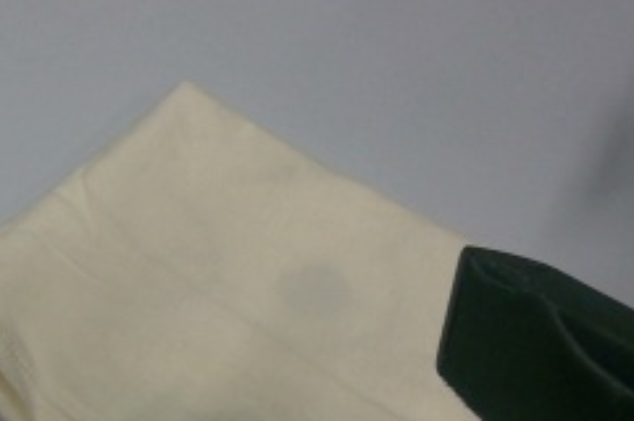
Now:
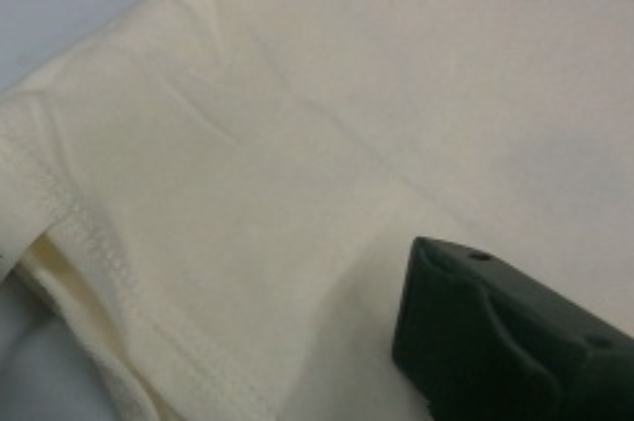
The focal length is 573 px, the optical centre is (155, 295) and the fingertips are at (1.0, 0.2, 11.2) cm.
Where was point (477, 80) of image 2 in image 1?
[257, 235]
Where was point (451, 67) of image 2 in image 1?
[240, 228]
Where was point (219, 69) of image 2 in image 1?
[90, 239]
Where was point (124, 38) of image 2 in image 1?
[28, 224]
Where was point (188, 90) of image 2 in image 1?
[70, 253]
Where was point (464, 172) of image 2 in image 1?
[252, 292]
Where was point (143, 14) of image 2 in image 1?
[39, 208]
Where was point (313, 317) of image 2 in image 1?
[154, 388]
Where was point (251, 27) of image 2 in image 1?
[110, 212]
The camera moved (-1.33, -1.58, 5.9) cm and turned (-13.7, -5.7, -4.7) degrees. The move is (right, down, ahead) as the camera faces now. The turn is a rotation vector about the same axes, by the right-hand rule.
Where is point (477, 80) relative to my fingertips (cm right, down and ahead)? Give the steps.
Same point in image 1: (257, 235)
Lens distortion: small
Without the rotation = (257, 235) rotated by (13.7, 5.7, 4.7) degrees = (336, 99)
Shift in x = 336 - 477 = -141 px
Pixels from centre = 336 - 155 = 181 px
Depth = (focal length * move right - pixels from centre * move ahead) / shift = (573 * (-1.33) - 181 * 5.9) / (-141) = (-762.09 - 1067.9) / (-141) = -1829.99 / (-141) = 13.0 cm
Right of the camera = (x - centre x) * depth / focal length = (477 - 155) * 13.0 / 573 = 7.3 cm
Down from the camera = (y - centre y) * depth / focal length = (80 - 295) * 13.0 / 573 = -4.9 cm
From the fingertips = (right, down, depth) - fingertips = (7.3, -4.9, 13.0) - (1.0, 0.2, 11.2) = (6.3, -5.1, 1.8) cm
Between the fingers? no
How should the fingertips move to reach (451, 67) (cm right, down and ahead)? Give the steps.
Same point in image 1: (240, 228)
Lens distortion: small
Without the rotation = (240, 228) rotated by (13.7, 5.7, 4.7) degrees = (318, 90)
Shift in x = 318 - 451 = -133 px
Pixels from centre = 318 - 155 = 163 px
Depth = (focal length * move right - pixels from centre * move ahead) / shift = (573 * (-1.33) - 163 * 5.9) / (-133) = (-762.09 - 961.7) / (-133) = -1723.79 / (-133) = 13.0 cm
Right of the camera = (x - centre x) * depth / focal length = (451 - 155) * 13.0 / 573 = 6.7 cm
Down from the camera = (y - centre y) * depth / focal length = (67 - 295) * 13.0 / 573 = -5.2 cm
From the fingertips = (right, down, depth) - fingertips = (6.7, -5.2, 13.0) - (1.0, 0.2, 11.2) = (5.7, -5.4, 1.8) cm
Between the fingers? no
